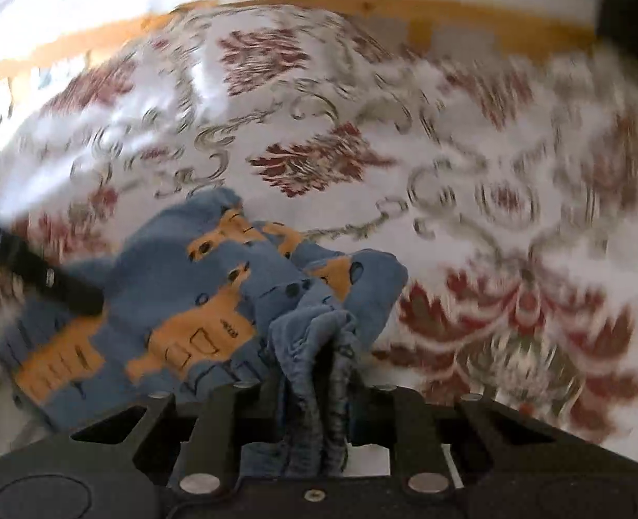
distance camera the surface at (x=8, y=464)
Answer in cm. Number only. 4.6
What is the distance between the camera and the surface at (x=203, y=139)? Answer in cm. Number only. 47.7
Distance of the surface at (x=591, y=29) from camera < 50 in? yep
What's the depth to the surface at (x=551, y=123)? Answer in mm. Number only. 423
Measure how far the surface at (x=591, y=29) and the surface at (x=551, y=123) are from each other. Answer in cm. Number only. 38.8
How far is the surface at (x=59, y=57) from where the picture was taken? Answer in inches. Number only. 20.6
